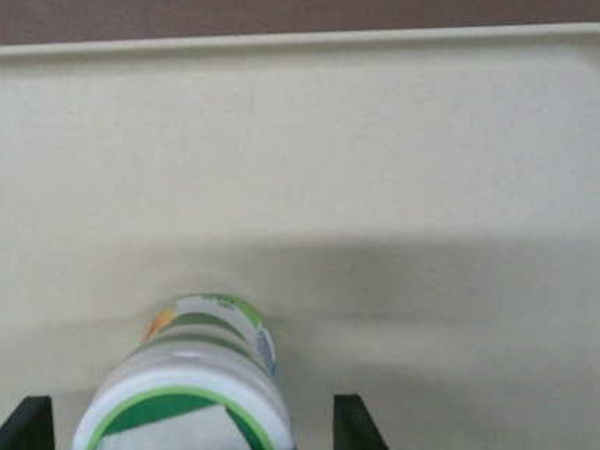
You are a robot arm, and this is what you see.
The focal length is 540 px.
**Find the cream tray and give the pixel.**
(404, 164)

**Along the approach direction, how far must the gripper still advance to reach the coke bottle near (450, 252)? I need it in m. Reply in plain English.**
I'd need a view that shows the coke bottle, and this one doesn't.

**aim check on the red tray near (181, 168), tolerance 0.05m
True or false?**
This image doesn't seem to have a red tray in it.

